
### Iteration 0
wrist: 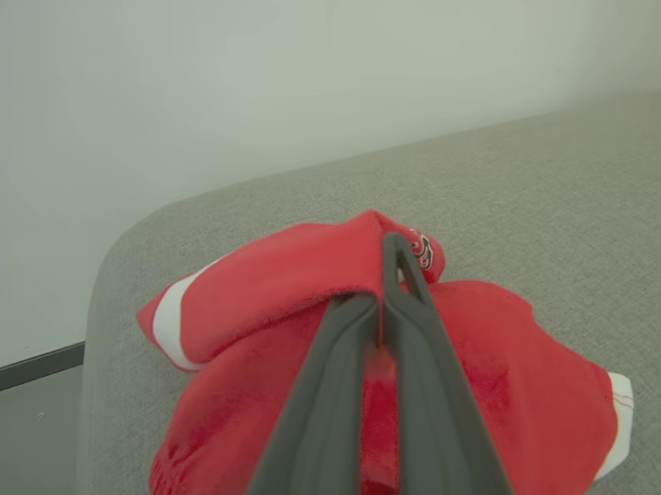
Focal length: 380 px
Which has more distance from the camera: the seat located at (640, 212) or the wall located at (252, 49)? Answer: the wall
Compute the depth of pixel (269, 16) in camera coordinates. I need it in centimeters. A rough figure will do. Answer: 40 cm
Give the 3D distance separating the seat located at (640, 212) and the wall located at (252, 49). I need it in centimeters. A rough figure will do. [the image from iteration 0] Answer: 39 cm
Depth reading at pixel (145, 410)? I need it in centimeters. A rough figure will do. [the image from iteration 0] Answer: 19 cm

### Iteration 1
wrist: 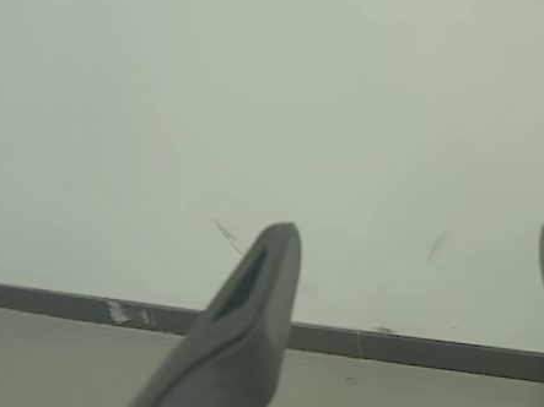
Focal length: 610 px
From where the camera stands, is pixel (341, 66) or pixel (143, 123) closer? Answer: pixel (341, 66)
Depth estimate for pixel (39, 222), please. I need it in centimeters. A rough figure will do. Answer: 88 cm
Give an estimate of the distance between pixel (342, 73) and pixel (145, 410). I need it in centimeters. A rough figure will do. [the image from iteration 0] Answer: 41 cm
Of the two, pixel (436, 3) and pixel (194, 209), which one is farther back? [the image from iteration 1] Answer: pixel (194, 209)
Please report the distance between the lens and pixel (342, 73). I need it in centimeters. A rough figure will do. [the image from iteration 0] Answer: 46 cm
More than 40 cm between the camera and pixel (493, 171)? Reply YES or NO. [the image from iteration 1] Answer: YES
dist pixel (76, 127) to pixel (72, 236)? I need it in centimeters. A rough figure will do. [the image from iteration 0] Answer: 16 cm
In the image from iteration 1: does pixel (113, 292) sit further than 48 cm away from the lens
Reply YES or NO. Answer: YES
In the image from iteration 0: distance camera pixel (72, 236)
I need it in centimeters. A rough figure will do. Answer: 52 cm
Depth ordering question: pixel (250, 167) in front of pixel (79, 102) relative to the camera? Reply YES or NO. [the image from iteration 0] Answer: NO
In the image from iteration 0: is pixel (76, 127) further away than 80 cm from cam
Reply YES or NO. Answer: NO
